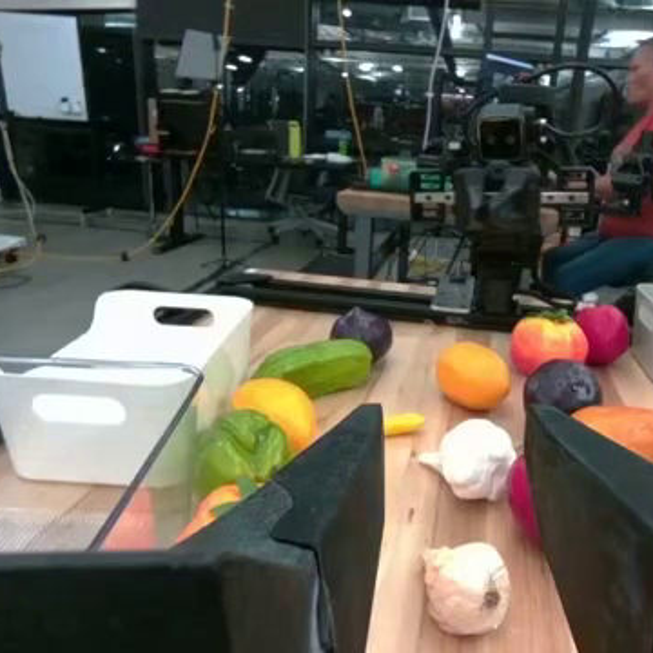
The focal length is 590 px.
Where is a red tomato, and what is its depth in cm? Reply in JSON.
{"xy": [550, 338], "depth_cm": 59.0}
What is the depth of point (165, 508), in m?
0.329
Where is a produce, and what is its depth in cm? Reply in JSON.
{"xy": [465, 572], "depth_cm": 29.7}
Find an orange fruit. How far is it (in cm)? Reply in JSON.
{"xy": [474, 378], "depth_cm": 52.5}
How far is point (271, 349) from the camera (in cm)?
65.5
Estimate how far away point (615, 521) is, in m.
0.070
